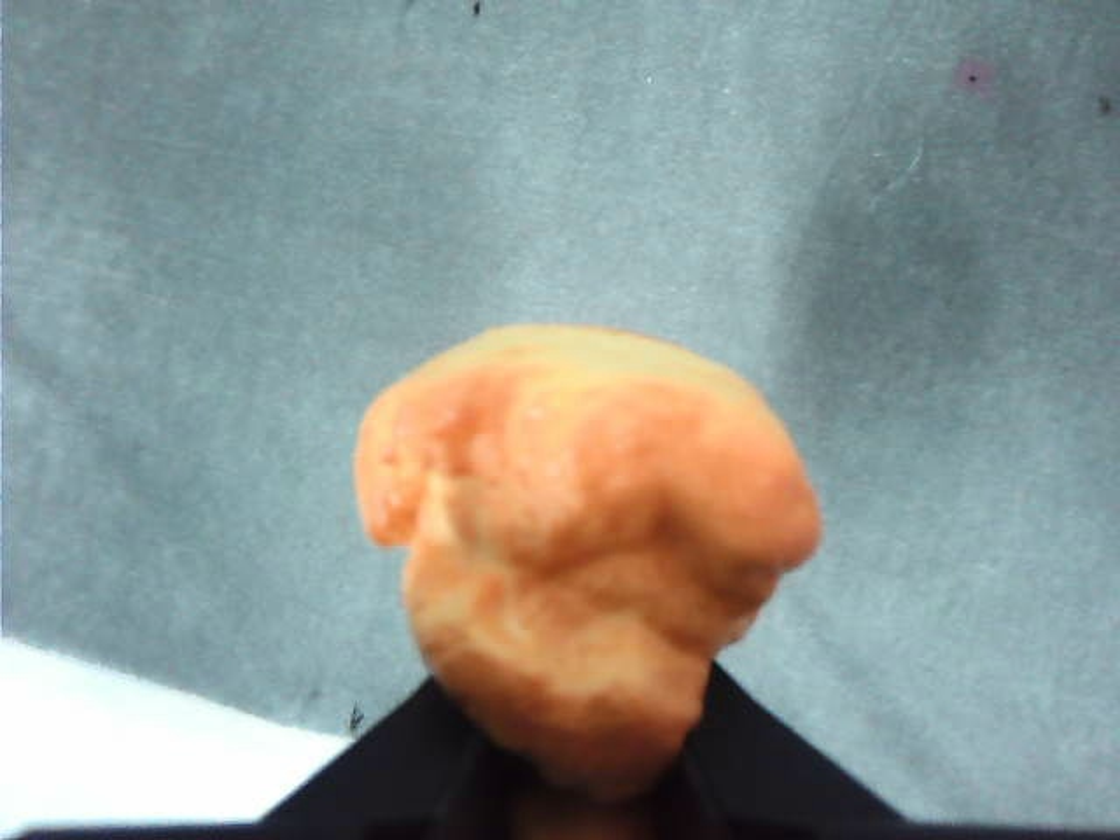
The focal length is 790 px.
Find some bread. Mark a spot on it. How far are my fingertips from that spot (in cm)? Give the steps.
Where the fingertips would meet: at (580, 607), depth: about 12.3 cm
Bread: at (587, 545), depth: about 7.2 cm
Ahead = object depth - fingertip depth = 7.2 - 12.3 = -5.1 cm
Right of the fingertips: about 0.0 cm
Down from the fingertips: about -1.8 cm
Distance = sqrt(ahead^2 + right^2 + down^2) = sqrt((-5.1)^2 + 0.0^2 + (-1.8)^2) = 5.4 cm
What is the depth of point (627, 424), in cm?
7.5
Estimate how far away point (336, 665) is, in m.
0.289
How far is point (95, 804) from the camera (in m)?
0.312
